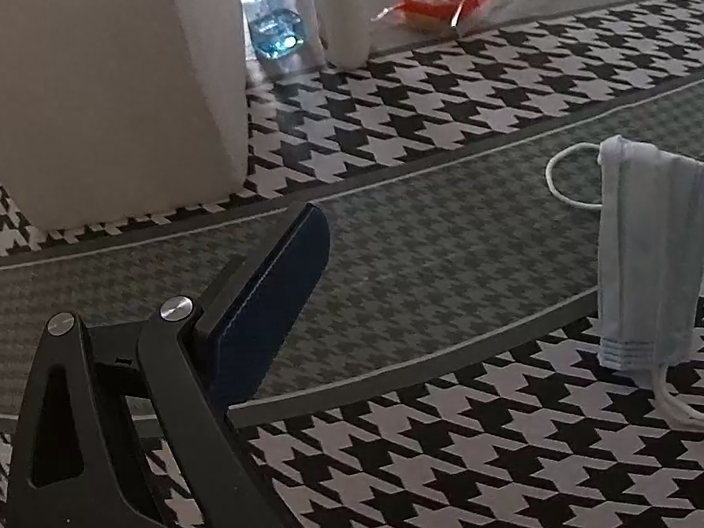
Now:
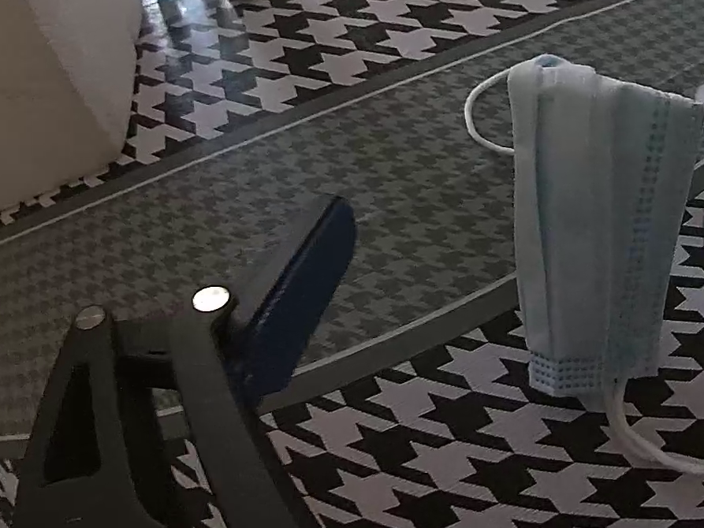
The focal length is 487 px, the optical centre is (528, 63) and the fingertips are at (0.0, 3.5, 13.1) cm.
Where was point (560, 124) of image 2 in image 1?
[634, 181]
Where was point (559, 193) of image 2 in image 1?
[632, 227]
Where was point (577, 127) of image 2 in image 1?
[645, 184]
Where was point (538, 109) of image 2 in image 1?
[619, 172]
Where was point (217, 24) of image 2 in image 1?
[323, 87]
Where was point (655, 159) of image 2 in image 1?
[694, 210]
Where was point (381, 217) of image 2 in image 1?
[484, 249]
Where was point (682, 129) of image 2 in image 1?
out of view
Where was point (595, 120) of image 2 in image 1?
[658, 181]
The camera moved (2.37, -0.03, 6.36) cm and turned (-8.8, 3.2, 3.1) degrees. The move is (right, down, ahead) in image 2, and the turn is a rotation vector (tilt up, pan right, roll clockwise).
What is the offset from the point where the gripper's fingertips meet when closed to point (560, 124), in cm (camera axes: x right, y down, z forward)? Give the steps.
In image 1: (634, 181)
Lens distortion: too large to triangulate
Depth ≈ 11.7 cm
Right of the camera = (x - centre x) * depth / focal length = (560 - 528) * 11.7 / 487 = 0.8 cm
Down from the camera = (y - centre y) * depth / focal length = (124 - 63) * 11.7 / 487 = 1.5 cm
Offset = (right, down, depth) - fingertips = (0.8, 1.5, 11.7) - (0.0, 3.5, 13.1) = (0.8, -2.0, -1.4) cm
Between the fingers? no
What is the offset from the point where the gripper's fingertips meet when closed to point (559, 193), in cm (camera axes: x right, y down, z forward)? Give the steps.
In image 1: (632, 227)
Lens distortion: too large to triangulate
Depth ≈ 11.5 cm
Right of the camera = (x - centre x) * depth / focal length = (559 - 528) * 11.5 / 487 = 0.7 cm
Down from the camera = (y - centre y) * depth / focal length = (193 - 63) * 11.5 / 487 = 3.1 cm
Offset = (right, down, depth) - fingertips = (0.7, 3.1, 11.5) - (0.0, 3.5, 13.1) = (0.7, -0.4, -1.6) cm
Between the fingers? yes
